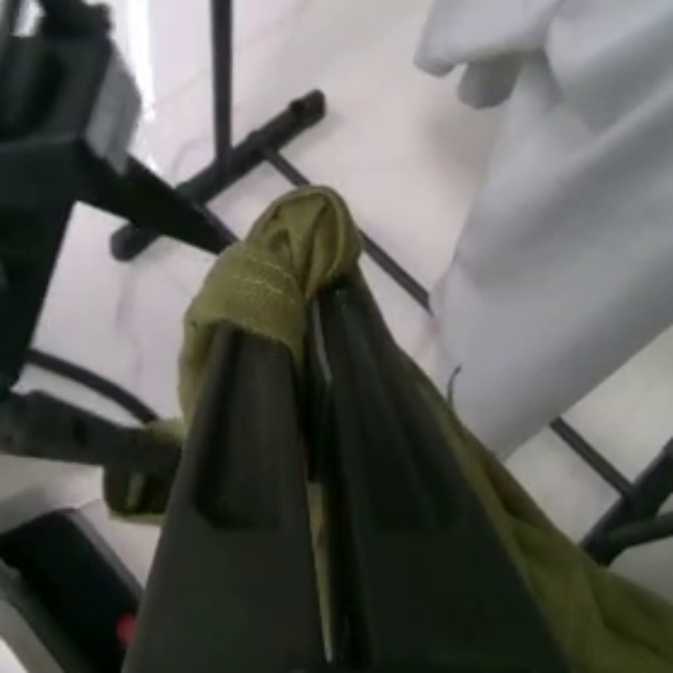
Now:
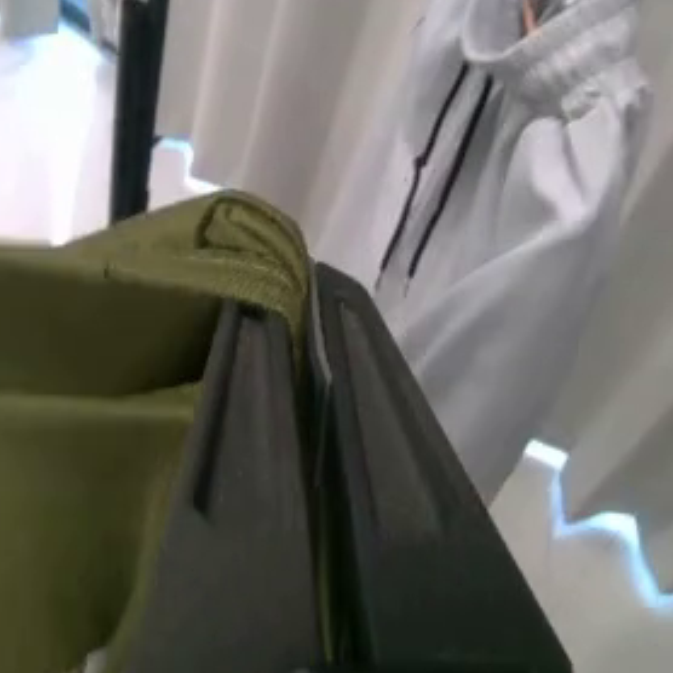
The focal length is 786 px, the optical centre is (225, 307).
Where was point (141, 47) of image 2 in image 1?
out of view
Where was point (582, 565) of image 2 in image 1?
out of view
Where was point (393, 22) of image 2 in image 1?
out of view
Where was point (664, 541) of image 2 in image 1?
out of view
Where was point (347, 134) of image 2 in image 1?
out of view
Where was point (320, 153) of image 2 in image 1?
out of view
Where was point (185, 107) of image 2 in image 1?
out of view
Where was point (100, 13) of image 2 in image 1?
out of view
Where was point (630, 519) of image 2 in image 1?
out of view
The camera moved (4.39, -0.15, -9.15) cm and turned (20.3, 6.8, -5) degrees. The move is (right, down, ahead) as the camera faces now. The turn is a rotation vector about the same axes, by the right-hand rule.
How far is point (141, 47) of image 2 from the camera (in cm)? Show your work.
In image 1: out of view, so can't triangulate
Estimated depth ≈ 77.5 cm
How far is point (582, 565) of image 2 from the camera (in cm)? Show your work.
In image 1: out of view, so can't triangulate
Estimated depth ≈ 123.0 cm
